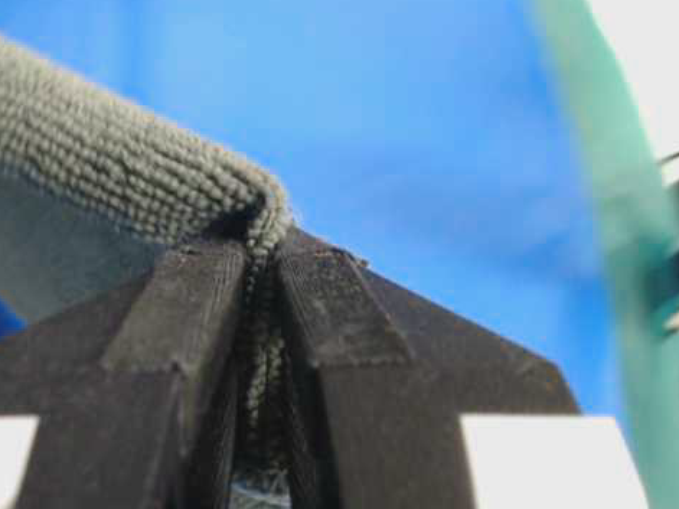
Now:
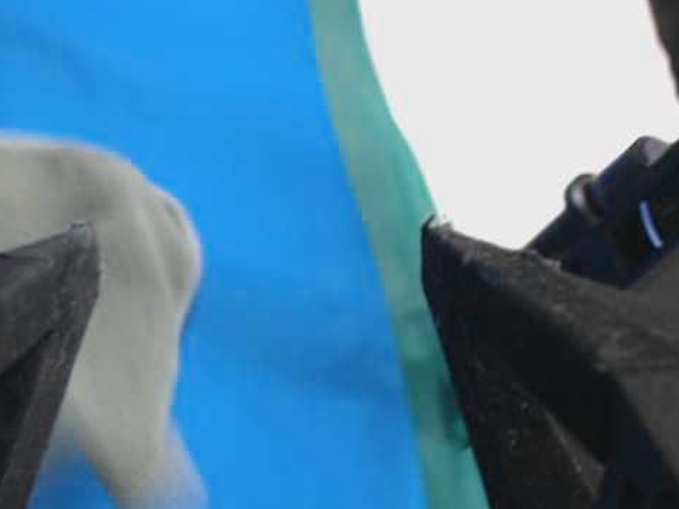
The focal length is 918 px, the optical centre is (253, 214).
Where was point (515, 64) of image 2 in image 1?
out of view
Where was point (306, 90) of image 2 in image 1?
out of view
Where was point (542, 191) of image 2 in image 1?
out of view
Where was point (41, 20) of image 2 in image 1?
out of view
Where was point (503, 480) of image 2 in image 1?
on the gripper
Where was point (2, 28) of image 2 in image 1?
out of view
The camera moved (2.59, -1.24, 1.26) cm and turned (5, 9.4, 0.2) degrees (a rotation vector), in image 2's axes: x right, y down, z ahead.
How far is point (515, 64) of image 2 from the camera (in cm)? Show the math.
Same point in image 1: out of view, so can't triangulate
Depth by eye ≈ 65.3 cm
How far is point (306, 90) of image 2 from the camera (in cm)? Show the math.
Same point in image 1: out of view, so can't triangulate
Depth by eye ≈ 55.6 cm
